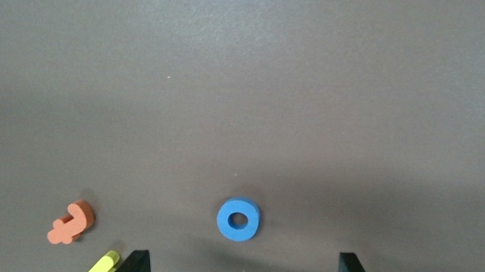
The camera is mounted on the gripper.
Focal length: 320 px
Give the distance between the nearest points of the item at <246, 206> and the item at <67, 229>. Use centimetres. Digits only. 7.8
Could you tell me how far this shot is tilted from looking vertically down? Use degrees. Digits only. 11
